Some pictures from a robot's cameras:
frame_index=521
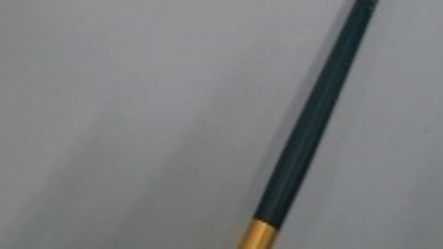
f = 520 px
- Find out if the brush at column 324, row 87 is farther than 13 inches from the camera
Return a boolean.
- False
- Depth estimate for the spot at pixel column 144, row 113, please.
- I'd estimate 5.7 inches.
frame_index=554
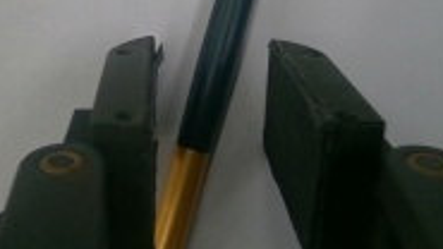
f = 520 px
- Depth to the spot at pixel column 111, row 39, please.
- 4.5 inches, roughly.
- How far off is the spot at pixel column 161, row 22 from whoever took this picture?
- 4.5 inches, roughly.
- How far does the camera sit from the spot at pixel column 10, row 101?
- 4.5 inches from the camera.
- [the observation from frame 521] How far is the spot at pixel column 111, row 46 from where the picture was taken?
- 5.8 inches.
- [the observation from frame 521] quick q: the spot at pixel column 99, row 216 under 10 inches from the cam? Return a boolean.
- True
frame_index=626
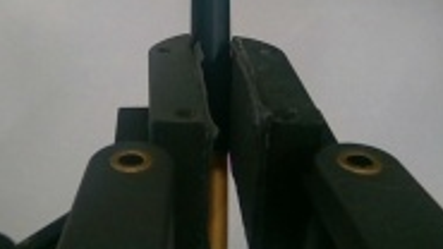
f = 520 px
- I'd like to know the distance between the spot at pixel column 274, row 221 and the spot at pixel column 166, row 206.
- Somewhere around 1.0 inches.
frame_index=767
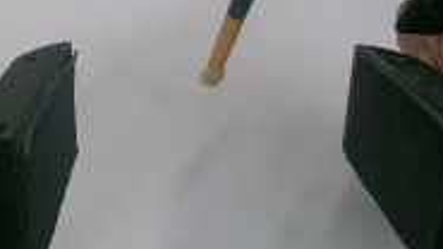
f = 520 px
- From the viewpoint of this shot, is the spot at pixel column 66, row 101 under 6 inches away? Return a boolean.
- True
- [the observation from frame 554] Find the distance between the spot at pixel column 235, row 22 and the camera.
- The depth is 4.4 inches.
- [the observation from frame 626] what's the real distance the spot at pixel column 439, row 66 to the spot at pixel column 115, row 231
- About 9.1 inches apart.
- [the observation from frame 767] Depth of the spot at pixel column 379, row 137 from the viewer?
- It's 3.8 inches away.
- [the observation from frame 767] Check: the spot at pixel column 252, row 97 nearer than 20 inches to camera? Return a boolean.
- True
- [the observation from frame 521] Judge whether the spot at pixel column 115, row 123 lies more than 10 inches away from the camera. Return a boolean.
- False
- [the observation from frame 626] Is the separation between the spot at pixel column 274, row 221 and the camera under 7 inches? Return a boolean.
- True
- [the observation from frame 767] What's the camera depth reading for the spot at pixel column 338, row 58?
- Depth: 14.0 inches.
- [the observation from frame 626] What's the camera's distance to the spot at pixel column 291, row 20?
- That's 10.0 inches.
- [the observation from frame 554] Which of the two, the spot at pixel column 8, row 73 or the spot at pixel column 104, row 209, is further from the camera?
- That's the spot at pixel column 8, row 73.
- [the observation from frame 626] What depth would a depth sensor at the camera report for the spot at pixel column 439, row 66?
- 10.2 inches.
